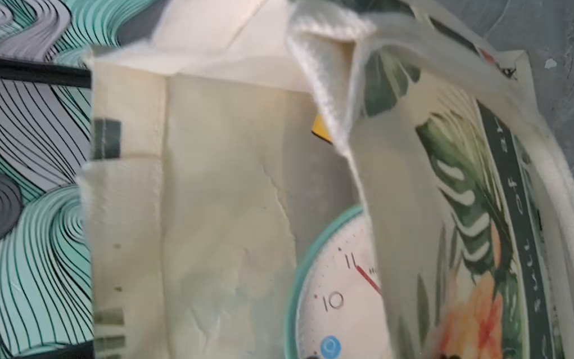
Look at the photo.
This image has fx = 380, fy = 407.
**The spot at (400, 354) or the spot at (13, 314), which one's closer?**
spot at (400, 354)

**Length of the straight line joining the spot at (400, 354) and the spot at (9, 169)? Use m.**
0.899

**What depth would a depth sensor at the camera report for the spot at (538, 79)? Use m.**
0.264

